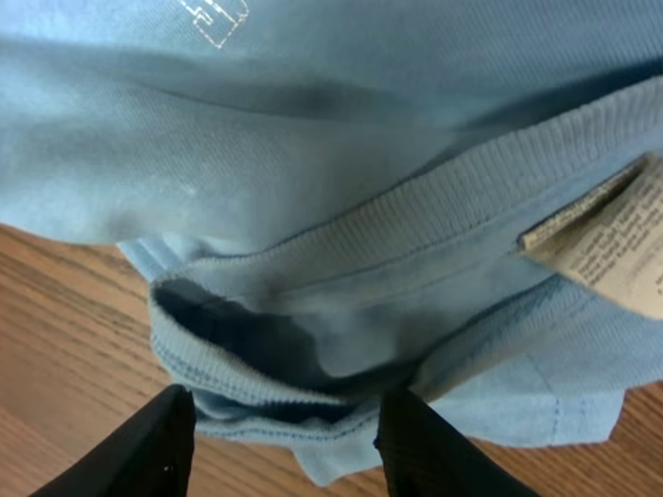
How far is it from the fingertips to the corner fabric near (121, 128)? Measure in inches.
Answer:
Approximately 2.9 in.
